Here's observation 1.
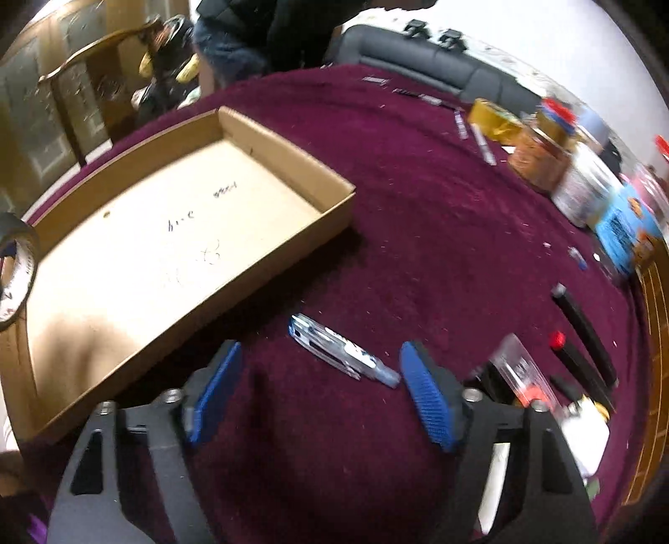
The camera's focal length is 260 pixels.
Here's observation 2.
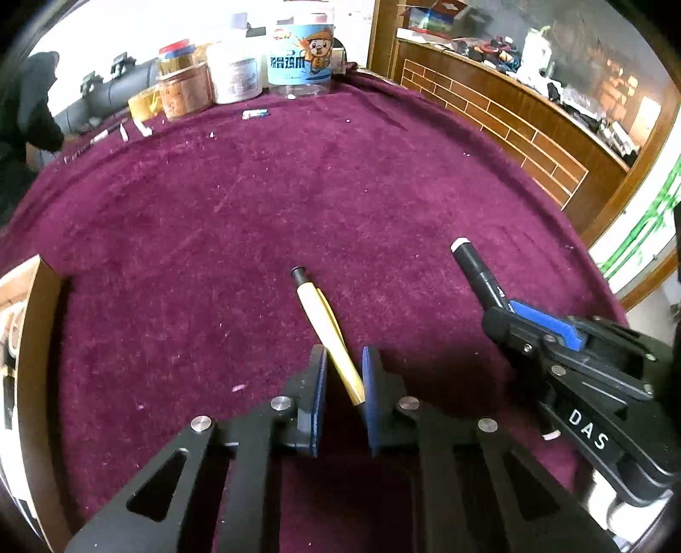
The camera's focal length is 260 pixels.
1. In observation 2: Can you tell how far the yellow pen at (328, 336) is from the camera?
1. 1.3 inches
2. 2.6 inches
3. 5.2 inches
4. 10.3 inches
3
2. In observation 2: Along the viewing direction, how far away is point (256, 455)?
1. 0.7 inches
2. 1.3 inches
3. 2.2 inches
3
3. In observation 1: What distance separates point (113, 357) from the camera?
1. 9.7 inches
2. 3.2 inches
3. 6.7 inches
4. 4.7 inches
4
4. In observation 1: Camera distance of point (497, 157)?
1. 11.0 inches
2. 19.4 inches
1
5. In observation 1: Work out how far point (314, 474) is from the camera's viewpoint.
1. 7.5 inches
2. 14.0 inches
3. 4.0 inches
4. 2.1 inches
3
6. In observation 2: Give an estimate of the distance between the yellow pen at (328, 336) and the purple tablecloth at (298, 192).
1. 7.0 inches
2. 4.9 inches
2
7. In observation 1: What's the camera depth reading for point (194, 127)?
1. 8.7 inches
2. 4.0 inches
1
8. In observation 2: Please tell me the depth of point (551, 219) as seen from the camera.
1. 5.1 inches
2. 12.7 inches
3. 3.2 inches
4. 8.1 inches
4
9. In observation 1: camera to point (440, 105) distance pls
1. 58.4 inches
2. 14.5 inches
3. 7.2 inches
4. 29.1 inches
2
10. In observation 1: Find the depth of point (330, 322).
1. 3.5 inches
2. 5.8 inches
2
